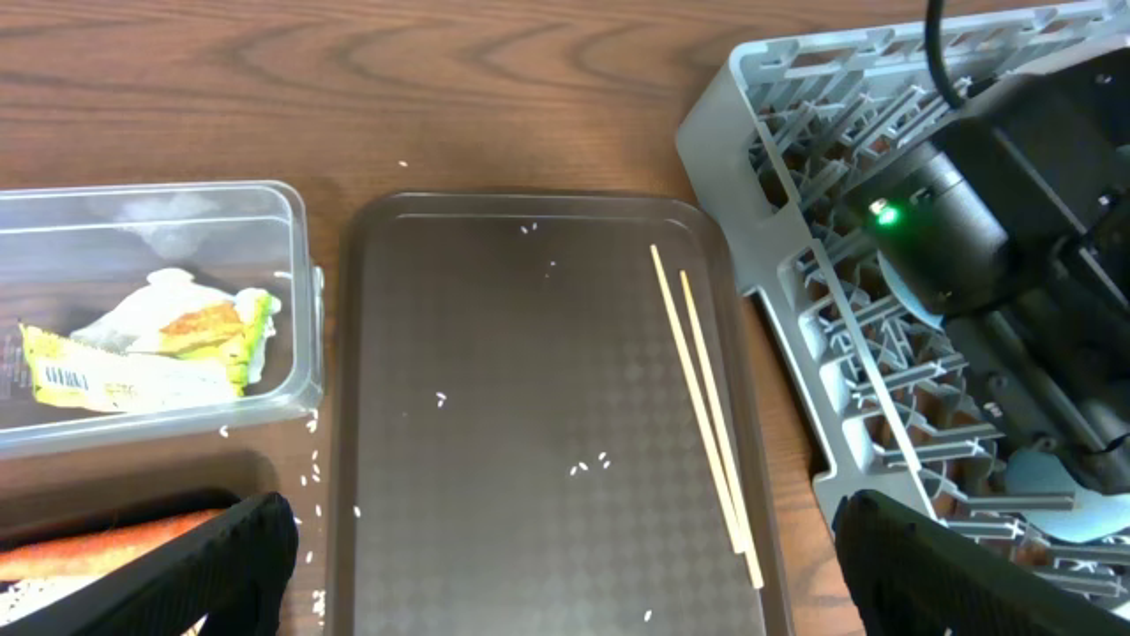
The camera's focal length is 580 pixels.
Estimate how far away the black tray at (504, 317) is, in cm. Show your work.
True size ≈ 30.0 cm
Edges: (339, 415), (754, 415)
Apparent size = 754 - 339 = 415 px
Distance = focal length * true size / apparent size = 580 * 30.0 / 415 = 41.9 cm
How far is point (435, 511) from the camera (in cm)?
37.8
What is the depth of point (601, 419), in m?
0.418
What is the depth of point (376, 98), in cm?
47.2
